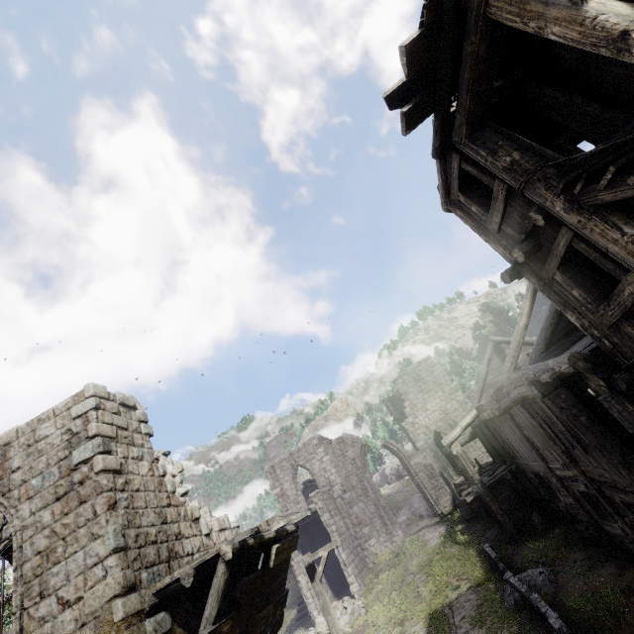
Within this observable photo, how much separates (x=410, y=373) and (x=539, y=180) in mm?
26825

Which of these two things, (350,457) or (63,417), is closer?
(63,417)

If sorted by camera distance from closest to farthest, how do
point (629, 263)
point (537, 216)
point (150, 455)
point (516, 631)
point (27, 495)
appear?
point (629, 263) → point (537, 216) → point (27, 495) → point (150, 455) → point (516, 631)

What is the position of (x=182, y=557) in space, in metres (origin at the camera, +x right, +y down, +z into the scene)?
(-3.39, 6.06, 8.00)

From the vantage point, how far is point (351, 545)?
77.8 ft

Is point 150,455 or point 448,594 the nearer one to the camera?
point 150,455

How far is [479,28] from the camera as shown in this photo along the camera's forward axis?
4.64 meters

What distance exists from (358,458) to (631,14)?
29.7 meters

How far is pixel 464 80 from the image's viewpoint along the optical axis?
5.39 m

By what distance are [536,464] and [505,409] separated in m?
2.72

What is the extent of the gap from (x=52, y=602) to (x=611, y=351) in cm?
1175

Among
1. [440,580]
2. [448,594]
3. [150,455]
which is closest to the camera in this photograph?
[150,455]

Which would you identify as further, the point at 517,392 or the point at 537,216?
the point at 517,392

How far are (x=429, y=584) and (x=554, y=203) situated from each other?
18167mm

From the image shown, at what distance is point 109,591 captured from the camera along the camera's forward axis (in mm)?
5957

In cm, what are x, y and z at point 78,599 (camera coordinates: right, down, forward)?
(-454, 539, 604)

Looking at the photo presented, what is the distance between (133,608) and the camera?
601 cm

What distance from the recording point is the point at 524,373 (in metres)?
8.77

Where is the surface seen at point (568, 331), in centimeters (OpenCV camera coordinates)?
(716, 41, 904)

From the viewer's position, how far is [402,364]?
7550 cm

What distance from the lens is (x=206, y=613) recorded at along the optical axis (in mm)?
6066

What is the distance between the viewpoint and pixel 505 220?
6.88 m

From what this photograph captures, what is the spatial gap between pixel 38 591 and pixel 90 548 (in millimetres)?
1175
